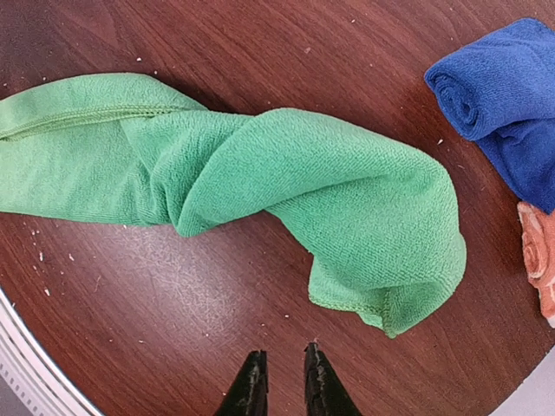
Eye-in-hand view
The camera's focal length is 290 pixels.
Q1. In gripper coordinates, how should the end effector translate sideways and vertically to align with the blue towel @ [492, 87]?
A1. right 11.3cm, up 9.7cm

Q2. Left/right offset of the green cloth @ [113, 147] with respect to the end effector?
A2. left 11.8cm

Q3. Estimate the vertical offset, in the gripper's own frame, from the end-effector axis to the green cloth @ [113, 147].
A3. up 5.3cm

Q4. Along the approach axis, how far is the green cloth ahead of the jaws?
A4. 11.5cm

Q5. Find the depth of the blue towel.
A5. 12.3cm

